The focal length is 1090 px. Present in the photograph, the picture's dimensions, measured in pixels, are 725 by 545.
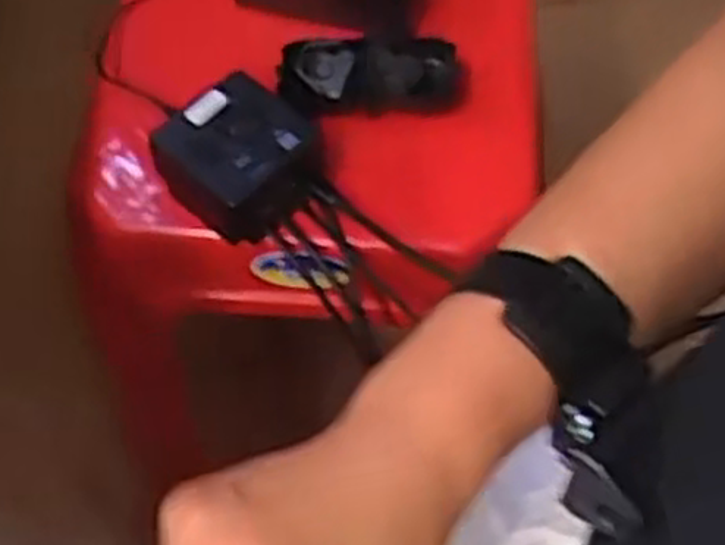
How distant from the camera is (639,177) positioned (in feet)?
1.251

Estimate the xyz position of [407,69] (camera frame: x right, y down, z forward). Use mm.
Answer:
(28, -126, 673)

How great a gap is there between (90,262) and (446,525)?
1.557 feet

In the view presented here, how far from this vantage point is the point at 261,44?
2.489 ft

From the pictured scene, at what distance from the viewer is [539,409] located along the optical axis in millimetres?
367

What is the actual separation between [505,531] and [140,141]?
37.2 cm

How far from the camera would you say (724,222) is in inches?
14.97

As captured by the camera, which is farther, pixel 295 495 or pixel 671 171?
pixel 671 171

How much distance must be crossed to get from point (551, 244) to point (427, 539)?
111 millimetres

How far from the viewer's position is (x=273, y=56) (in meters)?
0.760

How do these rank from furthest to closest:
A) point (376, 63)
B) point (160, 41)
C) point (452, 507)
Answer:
point (160, 41) > point (376, 63) > point (452, 507)

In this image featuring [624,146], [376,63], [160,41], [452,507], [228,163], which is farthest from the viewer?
[160,41]

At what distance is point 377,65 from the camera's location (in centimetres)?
66.9

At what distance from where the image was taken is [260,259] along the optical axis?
2.110 feet

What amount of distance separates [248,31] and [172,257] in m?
0.202

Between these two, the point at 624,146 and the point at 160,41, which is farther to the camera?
the point at 160,41

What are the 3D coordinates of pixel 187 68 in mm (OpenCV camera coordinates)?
(-123, -143, 752)

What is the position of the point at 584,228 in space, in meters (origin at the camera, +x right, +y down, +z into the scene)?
(0.077, -0.016, 0.382)

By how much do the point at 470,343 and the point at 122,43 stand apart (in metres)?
0.448

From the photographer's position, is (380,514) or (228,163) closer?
(380,514)

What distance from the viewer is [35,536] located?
37.26 inches

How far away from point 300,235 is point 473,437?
0.298m

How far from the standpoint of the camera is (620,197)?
1.253ft
